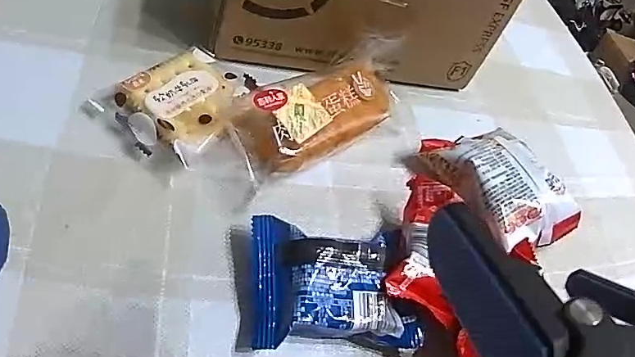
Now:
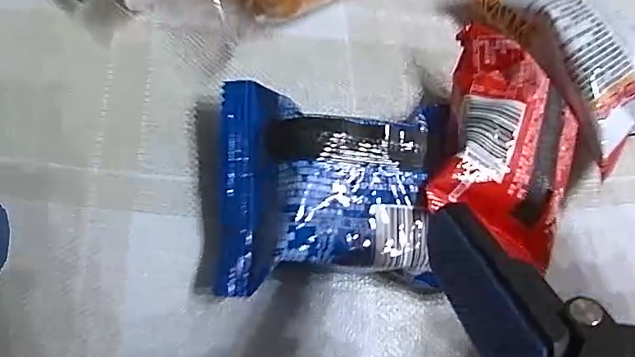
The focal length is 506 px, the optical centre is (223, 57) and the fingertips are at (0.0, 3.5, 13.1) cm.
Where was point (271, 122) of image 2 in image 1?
[285, 241]
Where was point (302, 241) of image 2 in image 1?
[309, 312]
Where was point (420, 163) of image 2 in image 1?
[381, 266]
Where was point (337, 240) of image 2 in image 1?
[330, 312]
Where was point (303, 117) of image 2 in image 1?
[306, 238]
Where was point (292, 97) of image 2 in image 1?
[298, 225]
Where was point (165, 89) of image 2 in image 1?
[208, 219]
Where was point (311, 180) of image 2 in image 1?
[313, 276]
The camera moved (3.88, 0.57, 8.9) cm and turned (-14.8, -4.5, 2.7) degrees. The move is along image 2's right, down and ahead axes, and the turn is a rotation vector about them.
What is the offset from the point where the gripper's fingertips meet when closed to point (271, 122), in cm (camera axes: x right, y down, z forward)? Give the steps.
Match in image 1: (285, 241)
Lens distortion: too large to triangulate
Depth ≈ 16.4 cm
Right of the camera = (x − centre x) × depth / focal length = (271 − 223) × 16.4 / 506 = 1.6 cm
Down from the camera = (y − centre y) × depth / focal length = (122 − 57) × 16.4 / 506 = 2.1 cm
From the fingertips = (right, down, depth) − fingertips = (1.6, 2.1, 16.4) − (0.0, 3.5, 13.1) = (1.6, -1.4, 3.3) cm
If I closed now, would that point be between the fingertips? no
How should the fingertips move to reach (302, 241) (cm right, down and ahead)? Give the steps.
Match in image 1: (309, 312)
Lens distortion: too large to triangulate
Depth ≈ 14.0 cm
Right of the camera ≈ 2.3 cm
Down from the camera ≈ 5.4 cm
From the fingertips = (right, down, depth) − fingertips = (2.3, 5.4, 14.0) − (0.0, 3.5, 13.1) = (2.3, 1.9, 0.9) cm
If I closed now, would that point be between the fingertips? no
